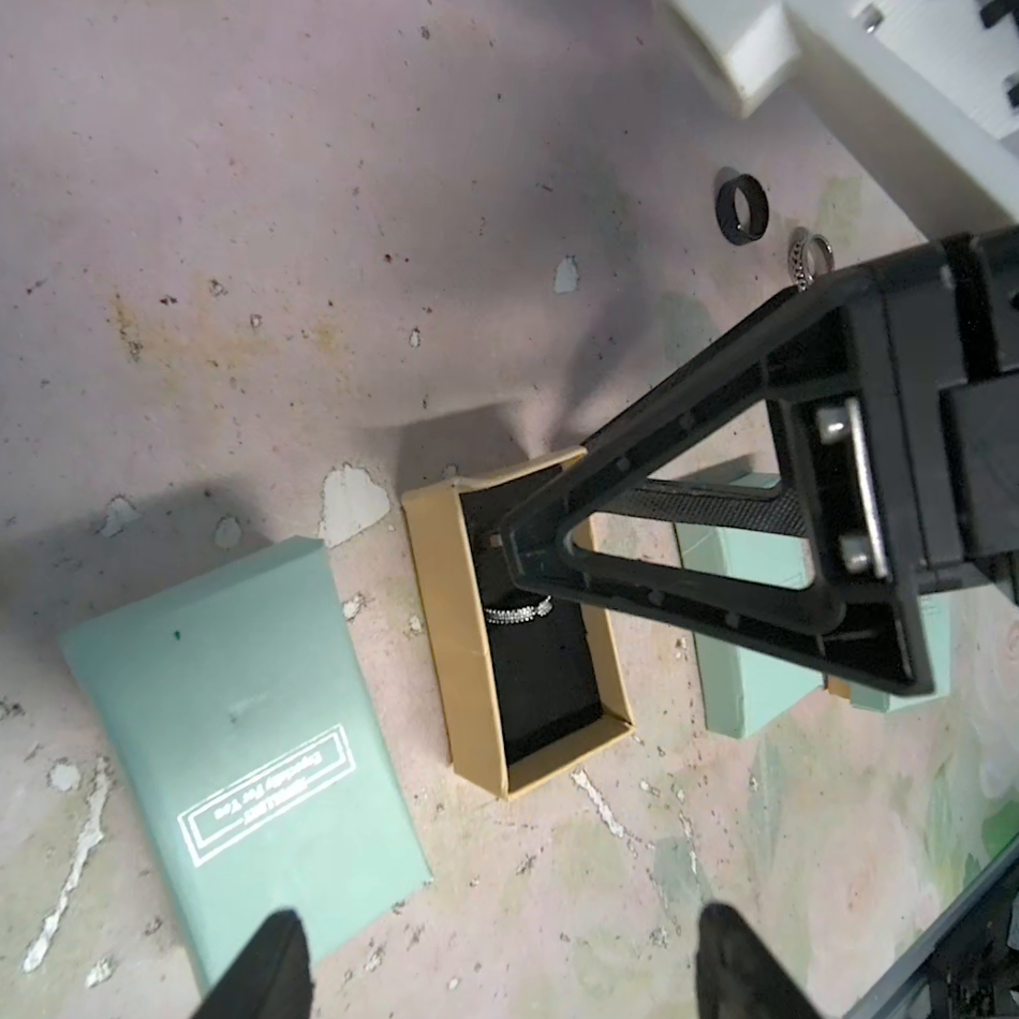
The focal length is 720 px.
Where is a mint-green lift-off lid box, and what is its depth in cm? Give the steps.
Position in the image: (219, 669)
Opposite edges: (187, 582), (335, 948)
Apparent size = sqrt((335 - 187)^2 + (948 - 582)^2) = 395 px
Real size ≈ 7.7 cm
Distance = focal length * real size / apparent size = 720 * 7.7 / 395 = 14.0 cm
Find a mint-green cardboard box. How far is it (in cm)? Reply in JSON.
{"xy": [755, 688], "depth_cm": 25.7}
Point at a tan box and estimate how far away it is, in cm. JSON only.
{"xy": [433, 513], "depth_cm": 18.2}
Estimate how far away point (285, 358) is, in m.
0.174
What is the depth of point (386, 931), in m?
0.191
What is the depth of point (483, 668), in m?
0.178
